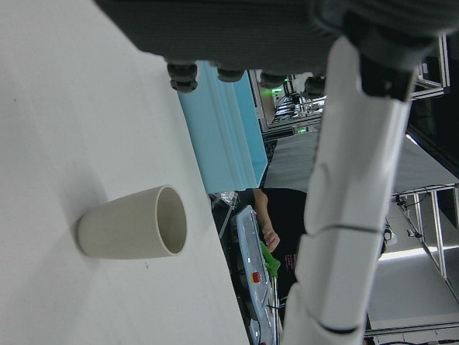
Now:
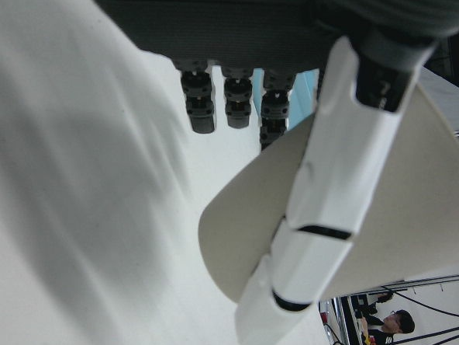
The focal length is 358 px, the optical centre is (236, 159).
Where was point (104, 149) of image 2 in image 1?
[83, 212]
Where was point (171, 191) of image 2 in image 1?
hidden
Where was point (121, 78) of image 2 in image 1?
[96, 176]
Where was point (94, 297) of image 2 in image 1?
[71, 276]
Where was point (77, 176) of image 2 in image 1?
[69, 224]
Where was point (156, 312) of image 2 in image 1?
[99, 291]
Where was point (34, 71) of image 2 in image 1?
[57, 181]
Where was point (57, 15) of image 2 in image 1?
[69, 153]
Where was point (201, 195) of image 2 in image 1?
hidden
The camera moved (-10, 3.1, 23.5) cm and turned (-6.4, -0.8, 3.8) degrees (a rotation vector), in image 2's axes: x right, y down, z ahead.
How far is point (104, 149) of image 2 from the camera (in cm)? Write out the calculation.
In image 1: (83, 212)
Lens distortion: small
Corrected for the turn = (83, 212) rotated by (6.4, 0.8, -3.8) degrees = (93, 181)
Shift in y = 181 - 149 = 32 px
Pixels from centre = 181 - 159 = 22 px
Depth = (focal length × move down - pixels from centre × move ahead) / shift = (358 × 3.1 - 22 × 23.5) / 32 = (1109.8 - 517) / 32 = 592.8 / 32 = 18.5 cm
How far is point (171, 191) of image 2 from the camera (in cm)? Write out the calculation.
In image 1: hidden, so can't triangulate
Depth by eye ≈ 24.5 cm
